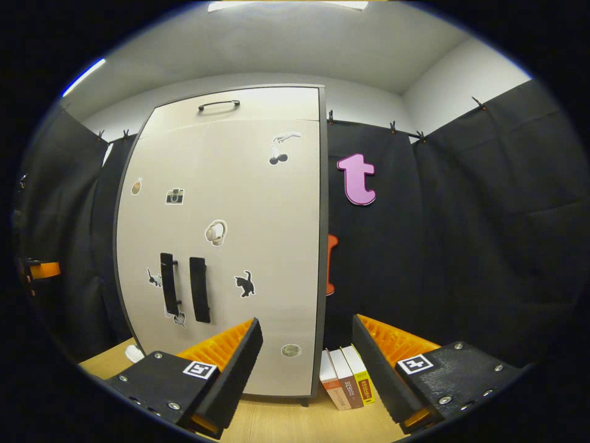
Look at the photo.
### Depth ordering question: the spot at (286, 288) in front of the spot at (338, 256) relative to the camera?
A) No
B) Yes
B) Yes

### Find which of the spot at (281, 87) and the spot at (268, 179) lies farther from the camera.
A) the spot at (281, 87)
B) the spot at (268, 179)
A) the spot at (281, 87)

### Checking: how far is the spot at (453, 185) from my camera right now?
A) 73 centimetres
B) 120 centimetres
A) 73 centimetres

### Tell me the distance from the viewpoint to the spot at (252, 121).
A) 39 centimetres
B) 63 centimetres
A) 39 centimetres

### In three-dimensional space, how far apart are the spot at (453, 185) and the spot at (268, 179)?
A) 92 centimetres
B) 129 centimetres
A) 92 centimetres

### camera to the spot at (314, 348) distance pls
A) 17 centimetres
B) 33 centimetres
B) 33 centimetres

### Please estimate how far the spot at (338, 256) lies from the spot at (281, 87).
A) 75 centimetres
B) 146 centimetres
A) 75 centimetres

